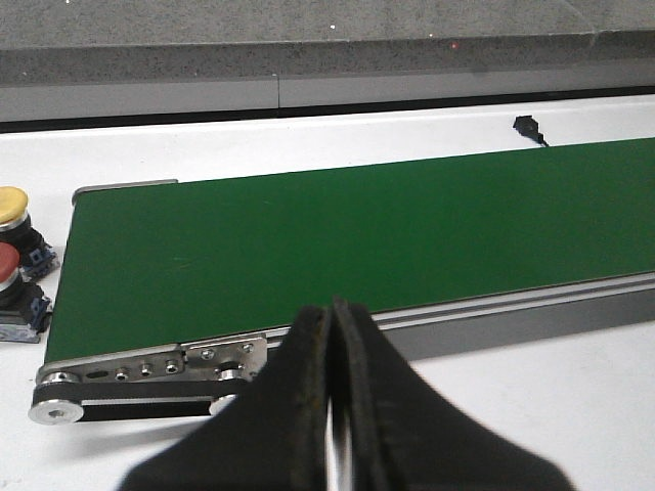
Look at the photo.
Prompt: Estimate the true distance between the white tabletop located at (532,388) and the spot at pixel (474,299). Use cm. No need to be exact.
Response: 10 centimetres

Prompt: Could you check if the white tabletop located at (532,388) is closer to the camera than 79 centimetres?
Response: yes

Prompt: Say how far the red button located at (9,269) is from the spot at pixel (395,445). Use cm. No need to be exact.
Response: 35 centimetres

